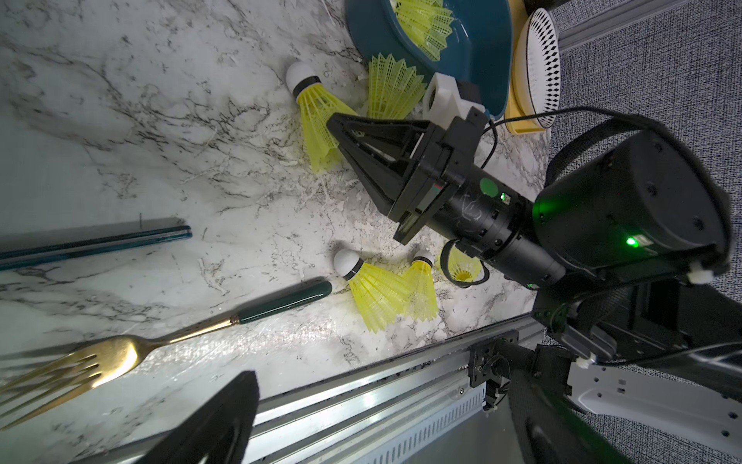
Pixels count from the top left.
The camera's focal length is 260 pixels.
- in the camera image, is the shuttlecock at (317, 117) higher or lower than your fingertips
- In the camera image, the shuttlecock at (317, 117) appears higher than the fingertips.
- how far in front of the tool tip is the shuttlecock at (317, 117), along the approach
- I'd say 15.7 centimeters.
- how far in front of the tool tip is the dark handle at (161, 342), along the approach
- I'd say 6.3 centimeters.
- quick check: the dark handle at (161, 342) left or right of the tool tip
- Left, no doubt.
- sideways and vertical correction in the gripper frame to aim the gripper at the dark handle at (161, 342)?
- You'd move 14.5 centimeters left and 4.9 centimeters down.
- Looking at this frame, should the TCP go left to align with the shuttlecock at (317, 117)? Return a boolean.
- true
